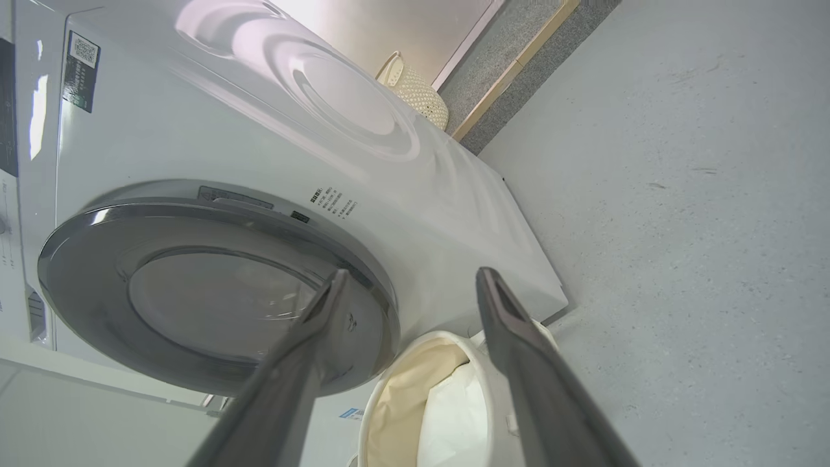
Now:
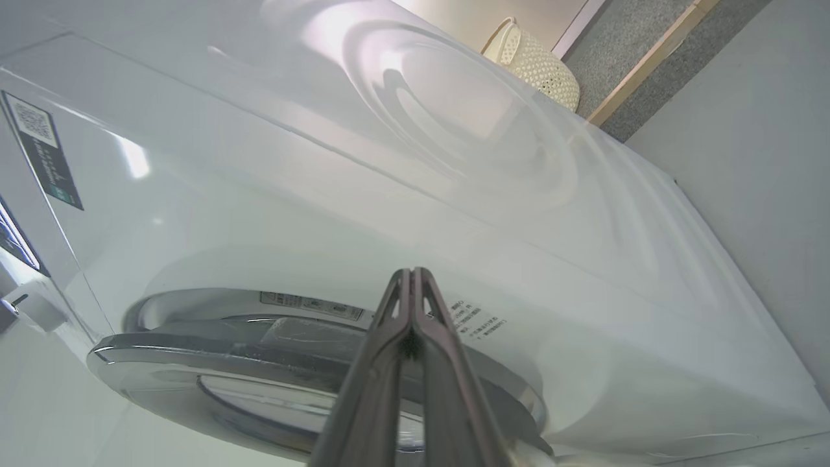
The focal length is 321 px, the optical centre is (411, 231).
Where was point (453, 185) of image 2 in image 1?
[330, 132]
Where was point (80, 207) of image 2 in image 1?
[89, 111]
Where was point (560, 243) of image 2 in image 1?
[396, 175]
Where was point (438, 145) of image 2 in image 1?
[323, 112]
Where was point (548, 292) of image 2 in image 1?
[381, 189]
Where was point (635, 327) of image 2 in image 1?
[433, 218]
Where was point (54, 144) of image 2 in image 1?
[93, 66]
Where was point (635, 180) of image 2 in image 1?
[467, 167]
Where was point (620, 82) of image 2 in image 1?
[473, 109]
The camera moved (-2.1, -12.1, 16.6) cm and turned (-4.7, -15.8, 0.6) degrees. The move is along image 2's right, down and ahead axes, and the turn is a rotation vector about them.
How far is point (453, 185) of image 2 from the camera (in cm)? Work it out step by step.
Same point in image 1: (330, 132)
Lens distortion: small
Corrected for the turn = (330, 132) rotated by (4.7, 15.8, -0.6) degrees = (418, 106)
Parallax in y = 106 - 185 = -79 px
Pixels from centre = 106 - 231 = -125 px
Depth = (focal length · move down - pixels from centre · move ahead) / parallax = (321 · (-12.1) - (-125) · 16.6) / (-79) = (-3884.1 - (-2075)) / (-79) = -1809.1 / (-79) = 22.9 cm
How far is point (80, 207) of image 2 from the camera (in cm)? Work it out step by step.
Same point in image 1: (89, 111)
Lens distortion: too large to triangulate
Depth ≈ 17.8 cm
